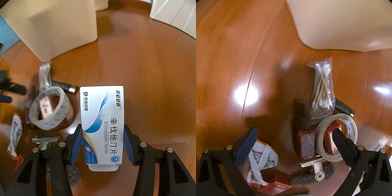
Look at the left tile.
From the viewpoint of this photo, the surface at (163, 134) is 16 centimeters away.
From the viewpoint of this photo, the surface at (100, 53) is 24 centimeters away.
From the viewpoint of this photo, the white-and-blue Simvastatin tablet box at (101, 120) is 11 centimeters away.
